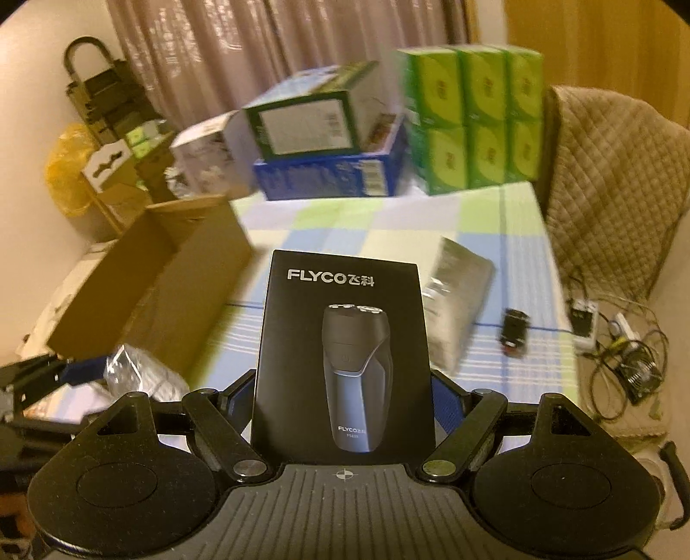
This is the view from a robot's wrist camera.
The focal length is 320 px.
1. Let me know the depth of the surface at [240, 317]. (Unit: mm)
456
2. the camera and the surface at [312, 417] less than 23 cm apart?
Yep
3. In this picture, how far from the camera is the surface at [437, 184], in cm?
52.6
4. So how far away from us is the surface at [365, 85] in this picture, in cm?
49.2
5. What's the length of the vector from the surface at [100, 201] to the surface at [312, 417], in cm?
163.0
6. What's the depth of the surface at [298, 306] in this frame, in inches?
5.1
